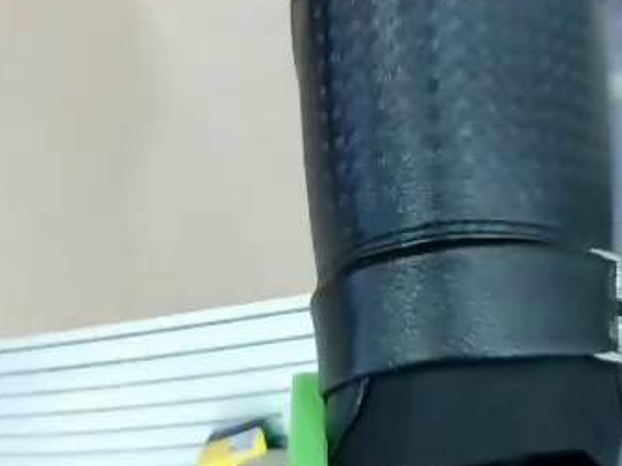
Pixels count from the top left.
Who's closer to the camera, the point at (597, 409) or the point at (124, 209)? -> point at (597, 409)
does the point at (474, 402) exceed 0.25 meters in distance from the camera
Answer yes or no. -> No.
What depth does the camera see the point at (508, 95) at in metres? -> 0.112
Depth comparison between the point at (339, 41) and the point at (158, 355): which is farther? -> point at (158, 355)
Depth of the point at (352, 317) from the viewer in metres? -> 0.116
